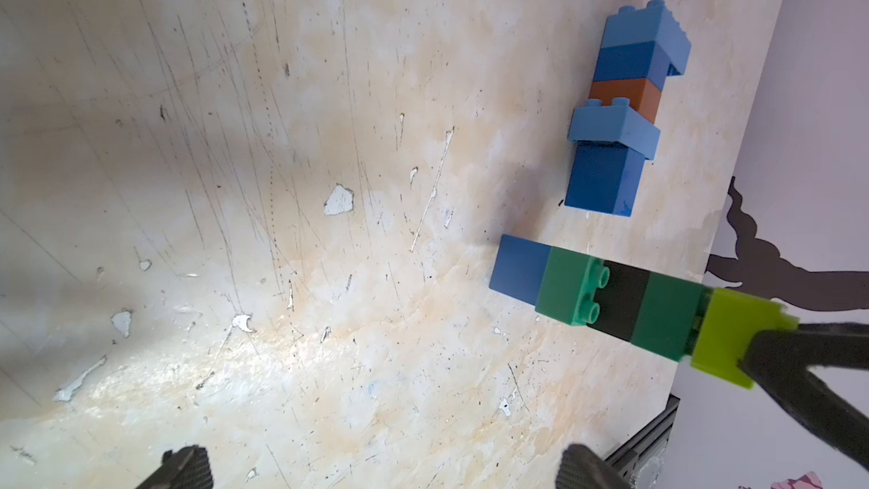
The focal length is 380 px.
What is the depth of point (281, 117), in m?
0.128
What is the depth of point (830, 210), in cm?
53.0
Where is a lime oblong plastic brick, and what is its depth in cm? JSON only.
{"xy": [741, 315], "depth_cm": 14.1}
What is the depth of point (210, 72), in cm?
11.2
